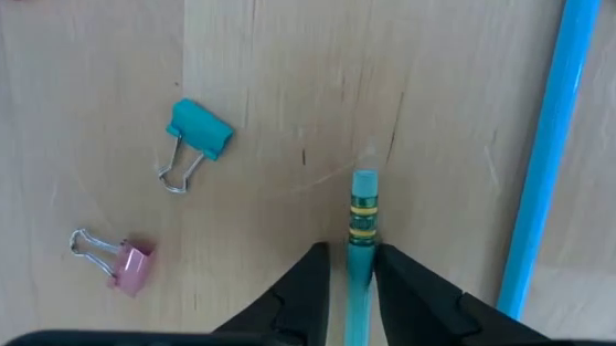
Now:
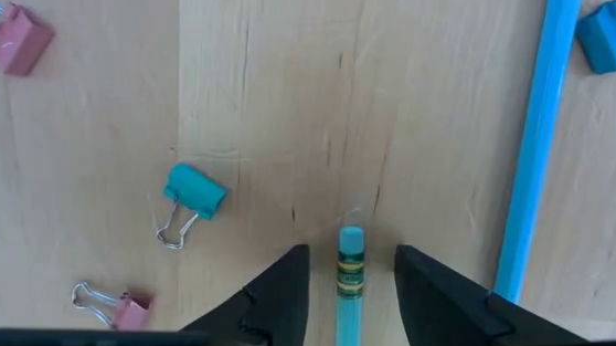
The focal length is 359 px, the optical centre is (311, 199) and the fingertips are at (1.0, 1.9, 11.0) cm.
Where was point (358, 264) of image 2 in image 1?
[371, 209]
